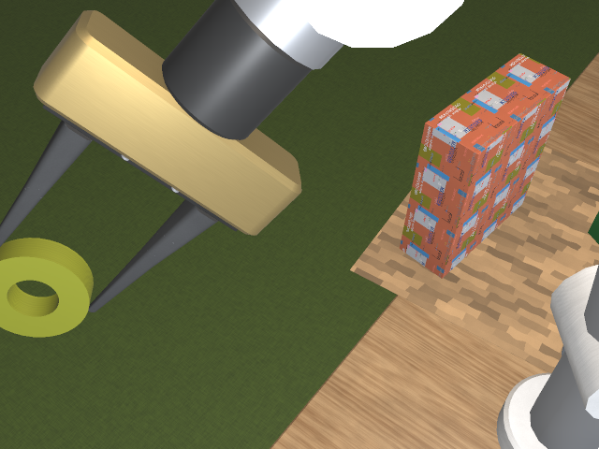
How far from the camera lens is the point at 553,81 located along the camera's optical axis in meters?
0.739

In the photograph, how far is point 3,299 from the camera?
0.448 meters

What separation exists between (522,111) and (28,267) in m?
0.498

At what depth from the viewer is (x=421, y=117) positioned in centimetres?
202.9

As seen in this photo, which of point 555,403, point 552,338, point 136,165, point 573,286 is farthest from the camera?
point 552,338

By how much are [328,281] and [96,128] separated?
128.6 centimetres

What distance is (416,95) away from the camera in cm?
209.5

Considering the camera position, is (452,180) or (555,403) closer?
(555,403)

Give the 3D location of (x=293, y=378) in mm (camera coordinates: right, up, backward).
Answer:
(-13, -322, -1461)

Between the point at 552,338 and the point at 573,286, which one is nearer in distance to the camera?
the point at 573,286

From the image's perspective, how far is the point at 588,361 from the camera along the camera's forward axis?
51.9cm

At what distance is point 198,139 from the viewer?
37.9cm

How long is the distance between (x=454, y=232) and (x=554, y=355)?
0.169m

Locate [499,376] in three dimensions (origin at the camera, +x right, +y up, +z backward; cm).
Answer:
(20.8, -15.9, -72.8)

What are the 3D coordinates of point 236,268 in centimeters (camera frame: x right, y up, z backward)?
(-14.9, -10.5, -164.8)

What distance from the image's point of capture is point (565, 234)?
86.0 cm

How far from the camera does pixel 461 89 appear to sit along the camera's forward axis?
2121 millimetres

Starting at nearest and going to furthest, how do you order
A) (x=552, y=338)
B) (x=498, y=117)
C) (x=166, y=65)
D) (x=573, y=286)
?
(x=166, y=65) → (x=573, y=286) → (x=498, y=117) → (x=552, y=338)

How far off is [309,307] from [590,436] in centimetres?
100.6

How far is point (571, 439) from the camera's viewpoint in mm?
611

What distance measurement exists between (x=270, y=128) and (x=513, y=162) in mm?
1277

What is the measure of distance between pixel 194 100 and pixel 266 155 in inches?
2.44

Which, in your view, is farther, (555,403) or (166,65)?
(555,403)
